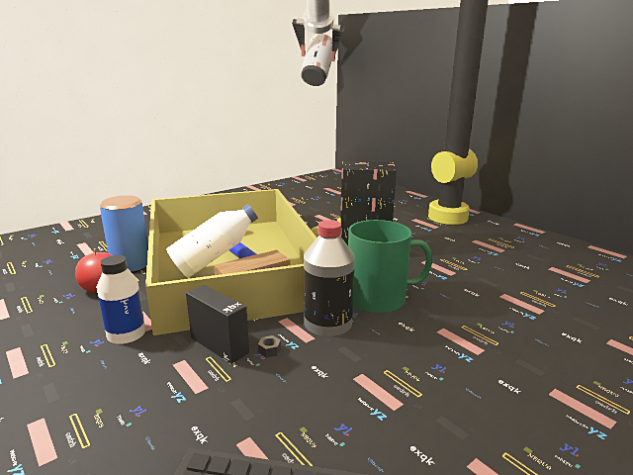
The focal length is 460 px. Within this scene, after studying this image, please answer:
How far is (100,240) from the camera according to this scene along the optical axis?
0.922m

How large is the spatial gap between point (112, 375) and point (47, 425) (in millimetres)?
85

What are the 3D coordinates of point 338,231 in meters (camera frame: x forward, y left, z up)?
(0.592, -0.029, 0.008)

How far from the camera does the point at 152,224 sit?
0.801 m

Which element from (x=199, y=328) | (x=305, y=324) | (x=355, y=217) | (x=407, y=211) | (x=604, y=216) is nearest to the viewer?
(x=199, y=328)

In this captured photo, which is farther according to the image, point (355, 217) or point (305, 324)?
point (355, 217)

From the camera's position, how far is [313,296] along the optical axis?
60.9 cm

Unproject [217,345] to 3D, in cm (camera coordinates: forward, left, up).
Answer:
(57.8, 12.4, -13.6)

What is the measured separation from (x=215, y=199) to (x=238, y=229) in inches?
9.08

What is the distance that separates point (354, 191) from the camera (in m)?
0.808

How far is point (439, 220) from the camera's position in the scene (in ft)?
3.329

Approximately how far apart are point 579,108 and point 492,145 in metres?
0.196

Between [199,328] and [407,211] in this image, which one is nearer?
[199,328]

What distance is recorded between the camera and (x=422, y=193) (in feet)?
4.037

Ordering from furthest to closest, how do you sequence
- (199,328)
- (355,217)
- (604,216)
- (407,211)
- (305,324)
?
(407,211)
(604,216)
(355,217)
(305,324)
(199,328)

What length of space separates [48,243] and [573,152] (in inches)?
41.22

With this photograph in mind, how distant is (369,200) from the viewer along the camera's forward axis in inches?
31.99

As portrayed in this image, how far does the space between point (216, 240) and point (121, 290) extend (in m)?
0.194

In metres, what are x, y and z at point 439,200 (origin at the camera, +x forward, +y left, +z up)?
(1.027, -0.274, 0.083)

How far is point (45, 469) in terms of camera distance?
0.427 m

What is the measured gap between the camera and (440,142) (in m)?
1.149

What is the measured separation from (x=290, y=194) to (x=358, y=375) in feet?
2.396
